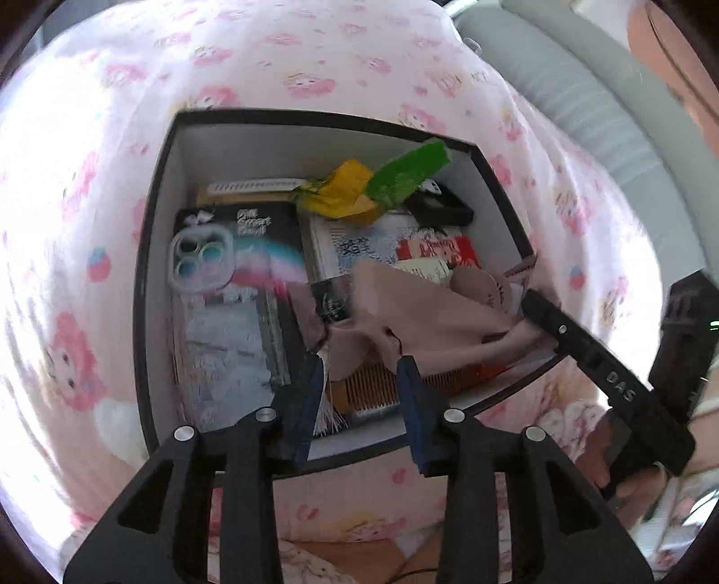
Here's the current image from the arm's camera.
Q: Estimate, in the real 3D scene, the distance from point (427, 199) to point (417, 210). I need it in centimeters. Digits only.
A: 1.8
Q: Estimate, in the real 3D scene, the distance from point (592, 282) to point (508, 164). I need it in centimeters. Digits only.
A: 25.2
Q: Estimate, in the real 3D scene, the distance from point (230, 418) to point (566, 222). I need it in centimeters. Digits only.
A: 52.1
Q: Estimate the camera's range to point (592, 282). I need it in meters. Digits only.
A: 0.318
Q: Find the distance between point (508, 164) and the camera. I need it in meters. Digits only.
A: 0.404
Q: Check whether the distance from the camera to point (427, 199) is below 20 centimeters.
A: nope
